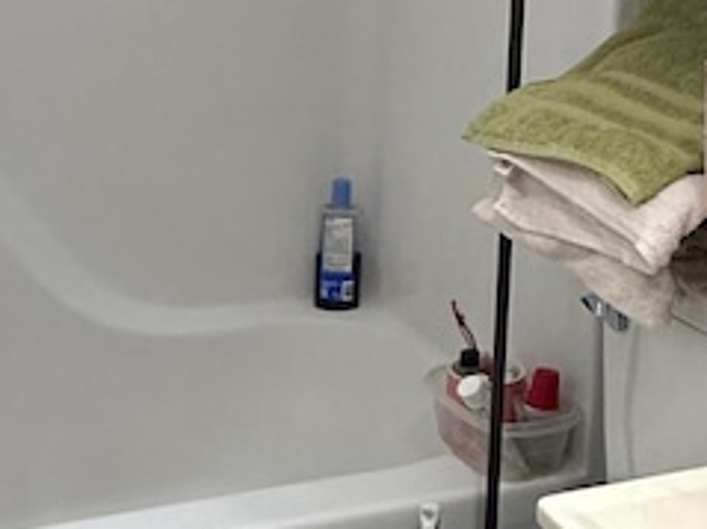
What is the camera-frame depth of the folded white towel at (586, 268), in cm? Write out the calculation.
Opposite edges: (481, 200), (669, 310)
True span across the view: about 20.0 cm
Apparent span = sqrt((669 - 481)^2 + (310 - 200)^2) = 218 px
Focal length: about 1600 px
Depth = focal length * true span / apparent span = 1600 * 20.0 / 218 = 146.8 cm
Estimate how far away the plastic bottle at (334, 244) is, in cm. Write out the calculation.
Opposite edges: (341, 177), (334, 312)
True span across the view: about 23.1 cm
Apparent span = sqrt((341 - 334)^2 + (312 - 177)^2) = 135 px
Depth = focal length * true span / apparent span = 1600 * 23.1 / 135 = 273.8 cm
